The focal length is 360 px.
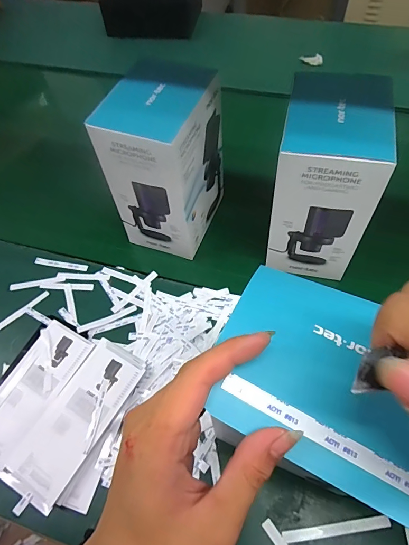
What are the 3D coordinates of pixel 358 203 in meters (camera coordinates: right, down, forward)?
(0.175, -0.079, 0.413)

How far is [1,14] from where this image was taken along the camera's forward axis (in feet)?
4.038

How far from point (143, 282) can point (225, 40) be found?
797mm

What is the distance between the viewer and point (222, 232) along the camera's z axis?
0.680 metres

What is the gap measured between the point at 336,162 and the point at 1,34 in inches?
50.39

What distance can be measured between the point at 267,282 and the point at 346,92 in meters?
0.290

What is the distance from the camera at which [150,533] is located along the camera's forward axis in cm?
16.9

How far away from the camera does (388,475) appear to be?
194mm

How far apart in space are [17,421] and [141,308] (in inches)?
8.45

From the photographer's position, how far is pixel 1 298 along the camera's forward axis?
22.76 inches

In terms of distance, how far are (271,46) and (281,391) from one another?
3.329 feet

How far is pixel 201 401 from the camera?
0.189 m

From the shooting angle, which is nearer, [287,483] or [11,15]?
[287,483]

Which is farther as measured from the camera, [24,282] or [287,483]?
[24,282]

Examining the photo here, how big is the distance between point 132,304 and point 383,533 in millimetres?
415

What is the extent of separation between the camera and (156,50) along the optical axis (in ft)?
3.271

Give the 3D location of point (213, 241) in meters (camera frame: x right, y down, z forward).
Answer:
(0.017, -0.058, 0.684)

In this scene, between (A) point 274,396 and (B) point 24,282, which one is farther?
(B) point 24,282

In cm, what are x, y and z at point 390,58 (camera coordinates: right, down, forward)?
(44.5, -51.2, 86.7)

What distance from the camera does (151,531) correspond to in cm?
16.9

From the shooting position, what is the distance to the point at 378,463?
19.5 cm

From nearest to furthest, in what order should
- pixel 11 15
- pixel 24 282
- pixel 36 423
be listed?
pixel 36 423 → pixel 24 282 → pixel 11 15

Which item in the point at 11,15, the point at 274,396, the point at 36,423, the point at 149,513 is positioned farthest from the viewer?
the point at 11,15
